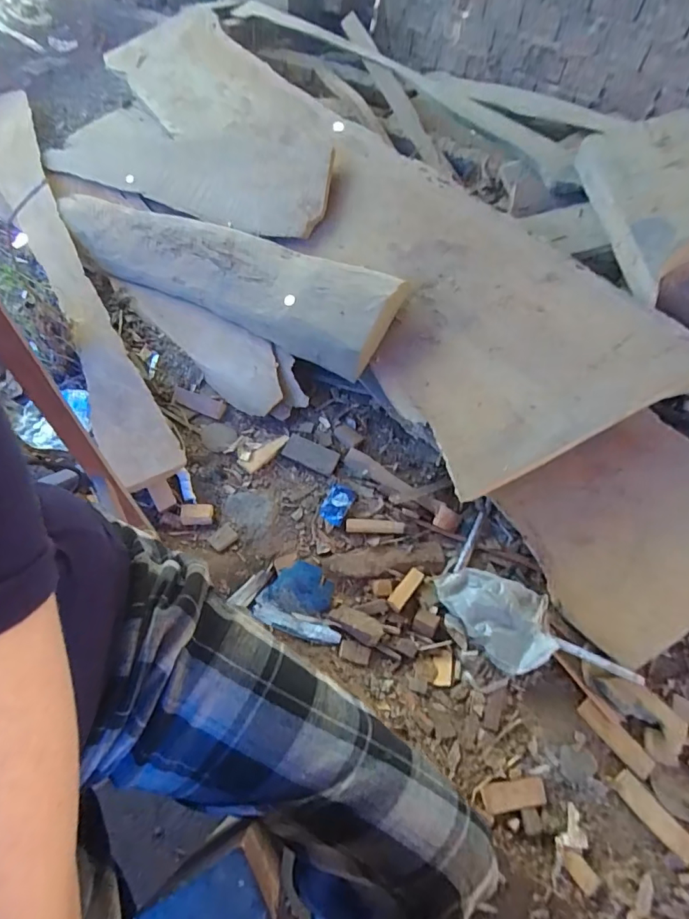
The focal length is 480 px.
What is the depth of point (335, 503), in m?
1.19
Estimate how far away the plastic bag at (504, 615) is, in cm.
102.6
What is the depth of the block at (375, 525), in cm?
116.1
